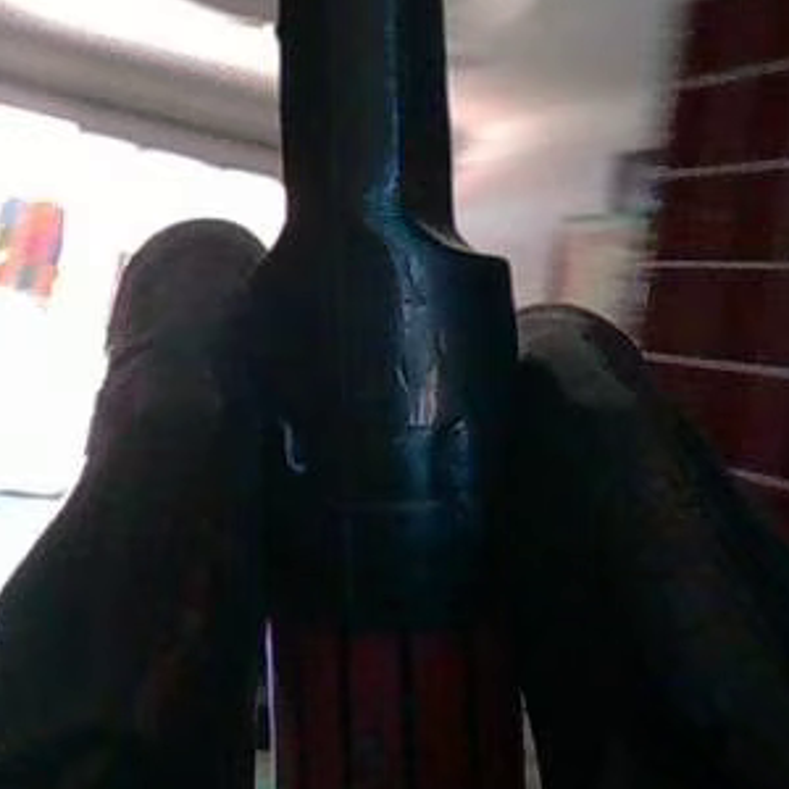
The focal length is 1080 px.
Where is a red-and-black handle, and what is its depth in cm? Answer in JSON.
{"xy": [385, 322], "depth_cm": 7.9}
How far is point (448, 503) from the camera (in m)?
0.08
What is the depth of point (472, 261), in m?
0.08
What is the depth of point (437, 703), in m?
0.08
